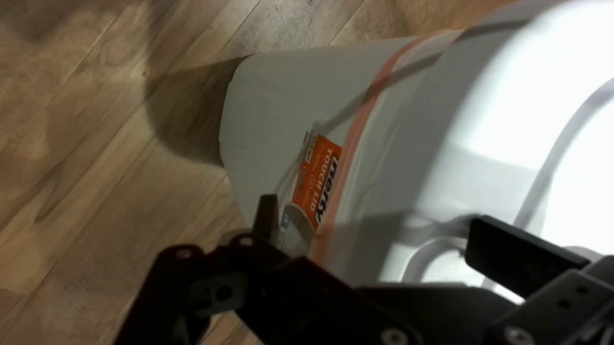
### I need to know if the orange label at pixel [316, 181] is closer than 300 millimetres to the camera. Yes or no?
Yes

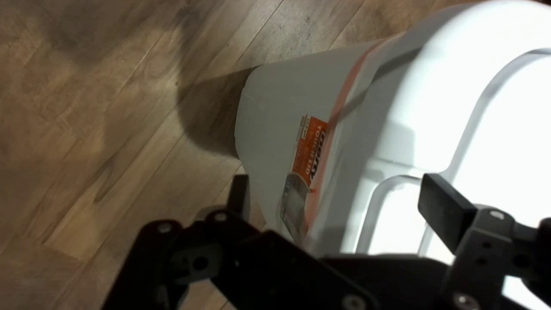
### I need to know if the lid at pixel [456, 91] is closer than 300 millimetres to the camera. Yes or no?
Yes

